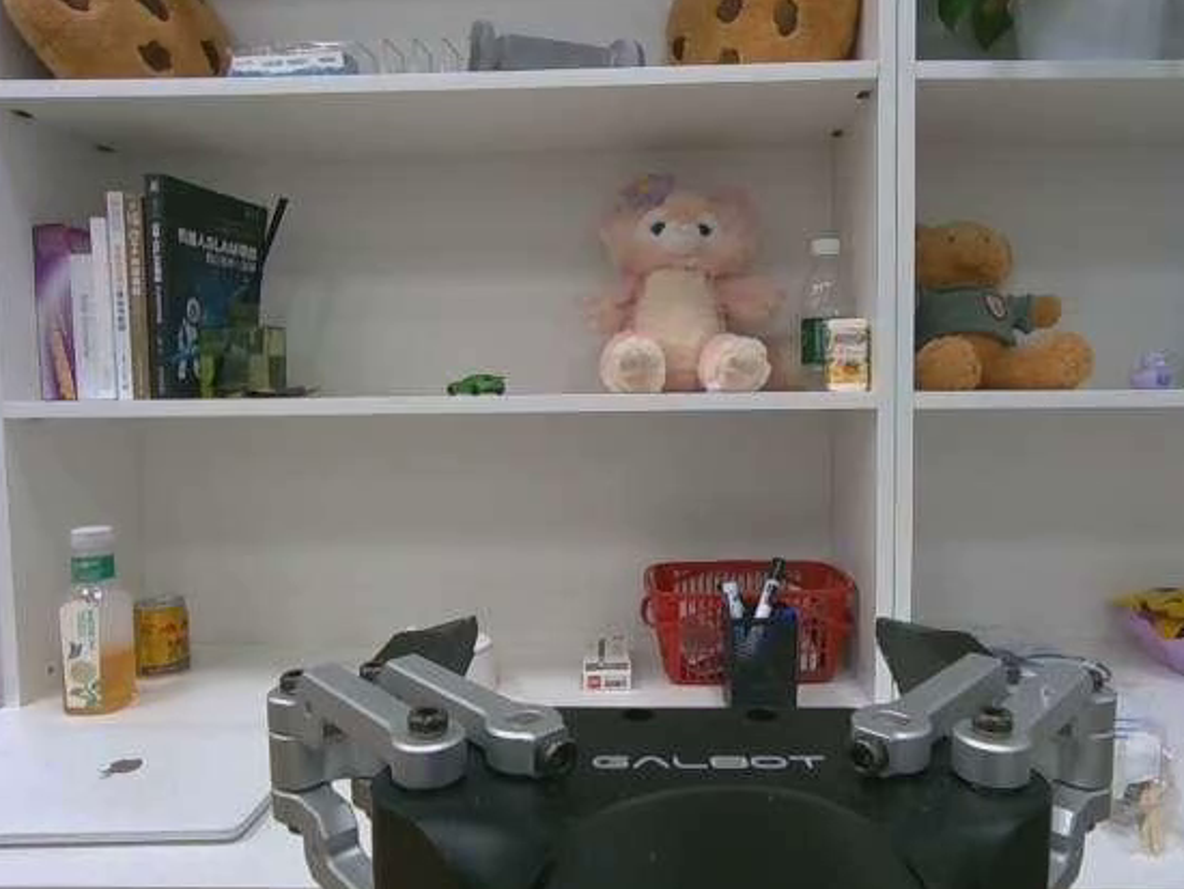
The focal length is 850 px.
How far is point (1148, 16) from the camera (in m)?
0.89
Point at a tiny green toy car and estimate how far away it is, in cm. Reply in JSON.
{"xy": [472, 384], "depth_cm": 99.1}
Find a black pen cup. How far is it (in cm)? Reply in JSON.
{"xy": [760, 657], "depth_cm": 89.6}
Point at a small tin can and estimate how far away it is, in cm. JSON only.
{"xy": [164, 636], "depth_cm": 103.9}
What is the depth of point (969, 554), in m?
1.15
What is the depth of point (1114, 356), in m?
1.13
